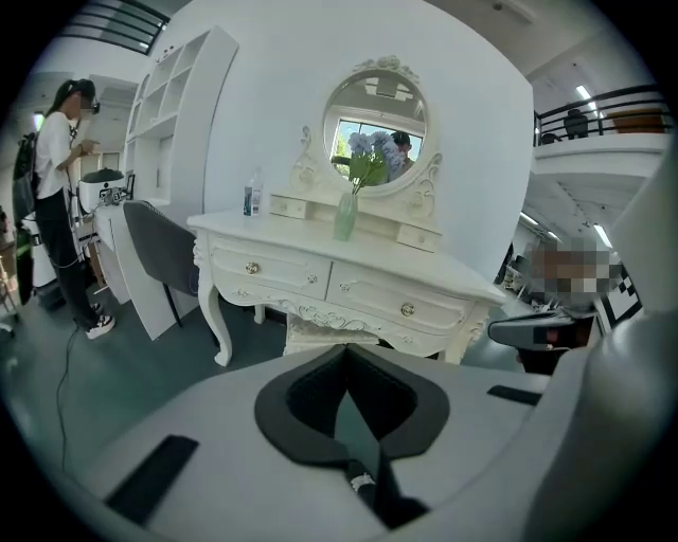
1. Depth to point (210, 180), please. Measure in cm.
That's 74.7 cm.
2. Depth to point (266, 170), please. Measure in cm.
That's 68.2 cm.
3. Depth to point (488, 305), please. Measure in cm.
That's 34.2 cm.
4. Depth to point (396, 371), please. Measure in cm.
That's 7.1 cm.
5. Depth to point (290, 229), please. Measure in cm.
That's 44.9 cm.
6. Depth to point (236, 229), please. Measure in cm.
That's 36.2 cm.
